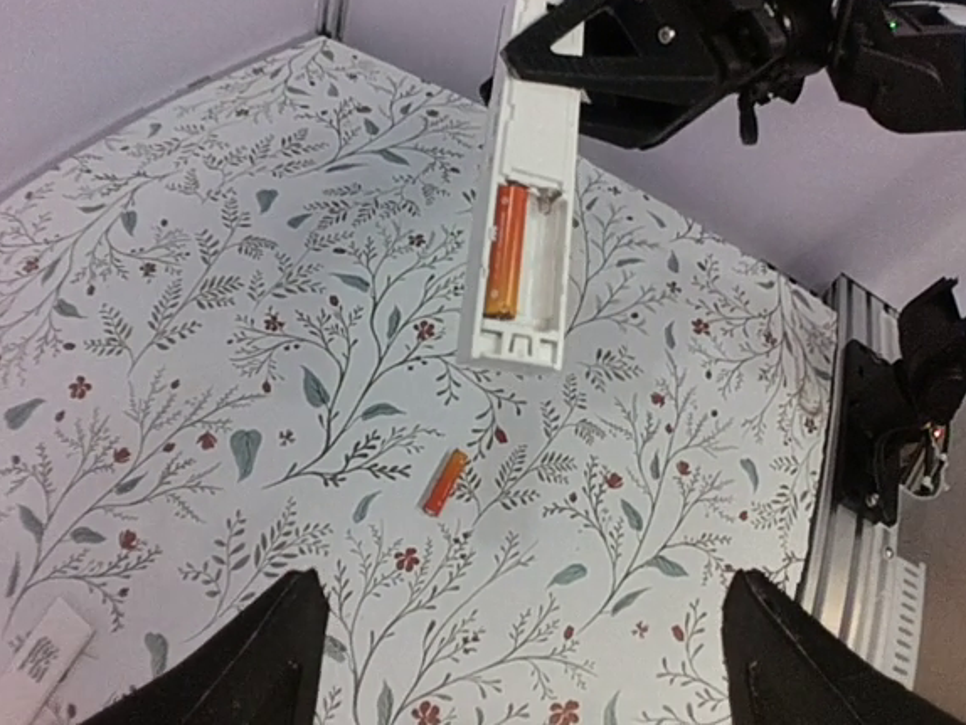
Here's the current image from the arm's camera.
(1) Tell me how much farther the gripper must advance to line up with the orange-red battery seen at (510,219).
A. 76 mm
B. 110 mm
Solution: B
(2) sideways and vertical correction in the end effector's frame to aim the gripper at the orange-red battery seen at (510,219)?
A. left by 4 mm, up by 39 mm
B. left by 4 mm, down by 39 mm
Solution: A
